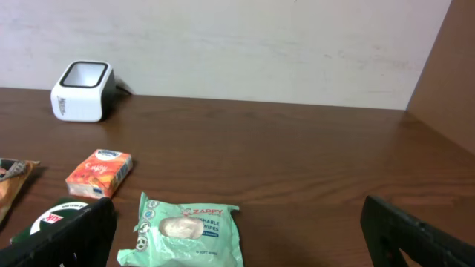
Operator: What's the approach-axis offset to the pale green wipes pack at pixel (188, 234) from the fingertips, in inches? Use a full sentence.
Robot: Counting only the direction the gripper points, the pale green wipes pack at pixel (188, 234) is ahead of the jaw tips by 3.9 in.
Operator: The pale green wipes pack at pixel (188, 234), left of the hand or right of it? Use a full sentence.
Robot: Horizontally, the pale green wipes pack at pixel (188, 234) is offset from the gripper to the left.
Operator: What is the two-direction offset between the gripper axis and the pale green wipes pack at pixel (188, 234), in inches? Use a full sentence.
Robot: To line the gripper up with the pale green wipes pack at pixel (188, 234) in its own frame, it should move 1.8 in to the left and 4.6 in down.
